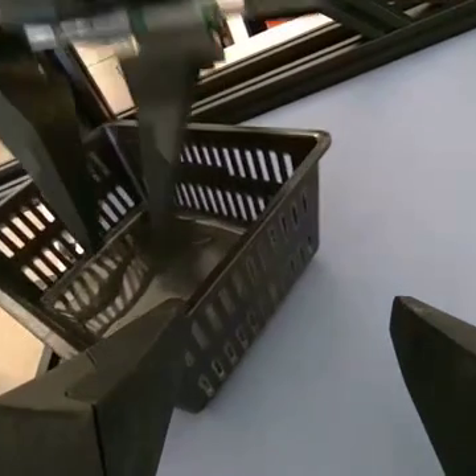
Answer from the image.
(1) camera to the basket at (76,292) distance pls
Roughly is fine. Reply in plain English.
Solution: Somewhere near 231mm.
